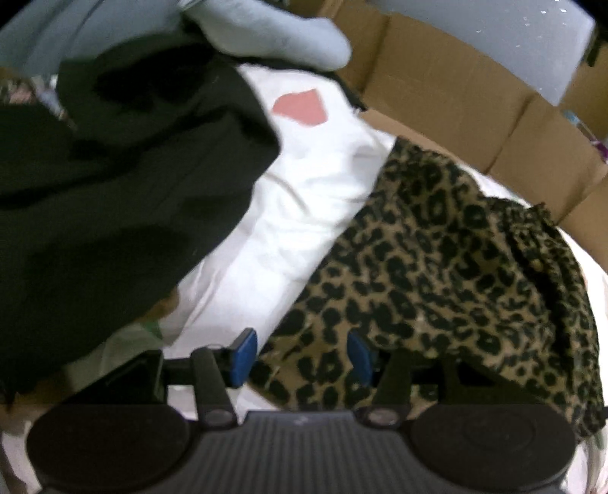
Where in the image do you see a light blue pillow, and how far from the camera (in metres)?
[265,34], 0.269 metres

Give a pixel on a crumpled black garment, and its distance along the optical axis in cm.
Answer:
(113, 182), 10.8 cm

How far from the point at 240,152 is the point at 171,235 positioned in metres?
0.070

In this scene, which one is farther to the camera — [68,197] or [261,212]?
[261,212]

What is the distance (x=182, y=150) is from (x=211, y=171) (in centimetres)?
2.2

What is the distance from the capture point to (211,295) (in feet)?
0.582

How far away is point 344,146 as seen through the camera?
303 millimetres

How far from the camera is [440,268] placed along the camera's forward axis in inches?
9.08

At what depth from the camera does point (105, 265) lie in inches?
4.30

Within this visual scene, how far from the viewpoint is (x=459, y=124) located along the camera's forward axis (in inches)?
17.17

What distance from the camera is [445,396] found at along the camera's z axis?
0.063m

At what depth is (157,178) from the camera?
12.2cm

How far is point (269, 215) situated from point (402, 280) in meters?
0.119

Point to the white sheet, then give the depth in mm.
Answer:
(304, 198), 244 mm

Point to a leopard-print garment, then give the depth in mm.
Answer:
(436, 258), 237 mm

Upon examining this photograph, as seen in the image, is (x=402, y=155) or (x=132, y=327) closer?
(x=132, y=327)

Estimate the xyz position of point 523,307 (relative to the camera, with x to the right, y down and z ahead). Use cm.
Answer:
(21.3, 3.9, 20.6)

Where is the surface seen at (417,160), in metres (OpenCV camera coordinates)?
(0.122, -0.113, 0.265)

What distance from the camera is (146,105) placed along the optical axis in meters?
0.121

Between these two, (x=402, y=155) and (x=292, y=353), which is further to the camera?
(x=402, y=155)

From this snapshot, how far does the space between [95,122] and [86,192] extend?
0.155 feet
